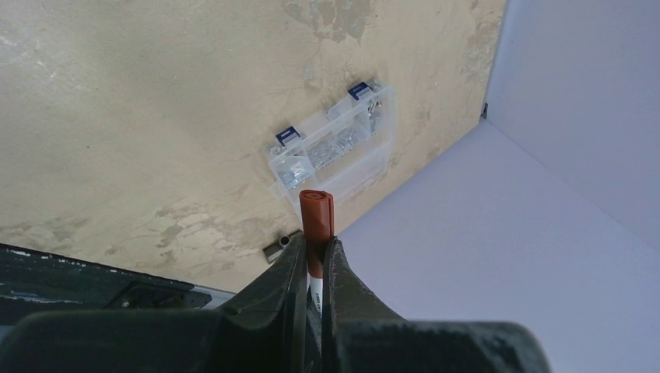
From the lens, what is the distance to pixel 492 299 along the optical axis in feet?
2.338

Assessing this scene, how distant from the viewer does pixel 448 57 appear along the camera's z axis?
1.800 ft

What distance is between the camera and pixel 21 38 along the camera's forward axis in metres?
0.228

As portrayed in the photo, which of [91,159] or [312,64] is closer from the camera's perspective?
[91,159]

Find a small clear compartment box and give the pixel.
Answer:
(335,147)

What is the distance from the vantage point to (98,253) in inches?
16.15

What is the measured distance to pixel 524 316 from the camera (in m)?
0.687

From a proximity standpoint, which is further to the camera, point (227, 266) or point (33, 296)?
point (227, 266)

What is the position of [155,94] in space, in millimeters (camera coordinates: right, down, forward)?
(-167, -88, 308)

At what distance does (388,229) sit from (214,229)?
1.446ft

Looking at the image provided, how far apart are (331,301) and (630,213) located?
826 mm

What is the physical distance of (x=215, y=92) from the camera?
34.4 centimetres

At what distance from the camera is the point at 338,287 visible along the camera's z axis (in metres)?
0.088

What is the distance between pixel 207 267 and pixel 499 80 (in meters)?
0.702

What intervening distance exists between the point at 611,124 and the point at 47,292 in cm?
86.0

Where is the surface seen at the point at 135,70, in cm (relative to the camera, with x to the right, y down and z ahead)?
(-17.1, -10.2, 28.3)

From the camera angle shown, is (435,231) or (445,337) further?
(435,231)

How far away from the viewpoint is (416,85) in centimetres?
55.2
